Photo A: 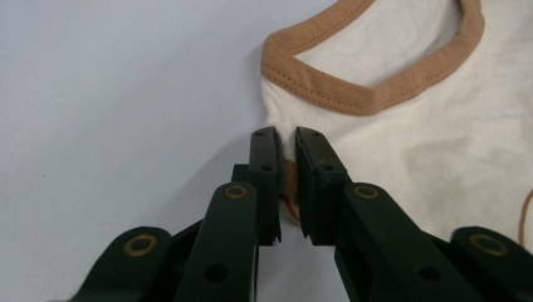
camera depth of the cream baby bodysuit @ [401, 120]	11.0 cm
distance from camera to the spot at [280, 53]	10.6 cm
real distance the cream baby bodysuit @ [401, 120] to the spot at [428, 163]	2.0 cm
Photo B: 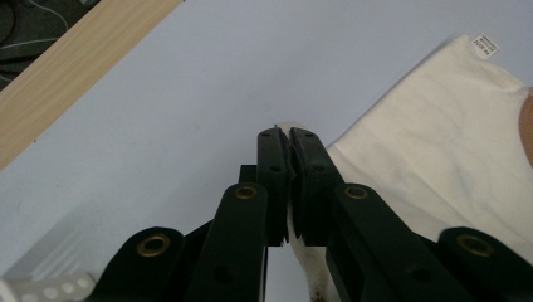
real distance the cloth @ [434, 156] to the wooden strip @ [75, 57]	36.8 cm
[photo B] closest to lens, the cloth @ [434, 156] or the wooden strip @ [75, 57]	the cloth
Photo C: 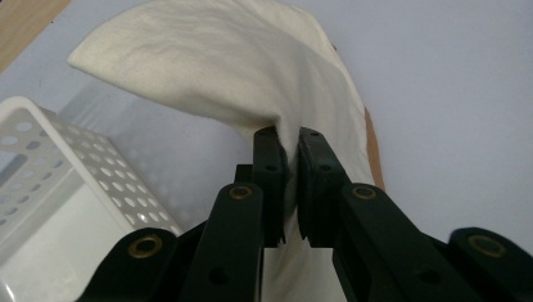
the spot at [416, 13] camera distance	21.4 cm
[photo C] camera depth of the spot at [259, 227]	6.2 cm
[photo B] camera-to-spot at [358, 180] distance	21.7 cm
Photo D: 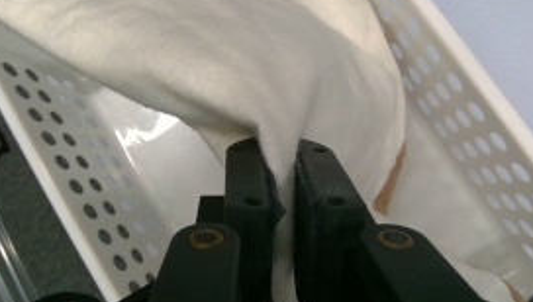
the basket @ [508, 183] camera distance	17.9 cm
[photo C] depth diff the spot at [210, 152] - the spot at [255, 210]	15.9 cm
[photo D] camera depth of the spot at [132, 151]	25.4 cm
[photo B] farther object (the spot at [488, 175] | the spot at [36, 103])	the spot at [36, 103]
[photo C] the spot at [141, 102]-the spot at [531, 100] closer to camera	the spot at [531, 100]
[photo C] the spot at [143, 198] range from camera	20.2 cm
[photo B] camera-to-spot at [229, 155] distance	23.5 cm
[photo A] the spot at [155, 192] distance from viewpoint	10.8 cm
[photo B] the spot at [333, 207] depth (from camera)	7.7 cm
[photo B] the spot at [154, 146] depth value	24.4 cm
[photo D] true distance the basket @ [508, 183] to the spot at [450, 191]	4.4 cm
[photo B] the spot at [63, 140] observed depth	25.6 cm
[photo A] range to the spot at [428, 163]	10.7 cm
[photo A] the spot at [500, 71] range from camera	12.3 cm
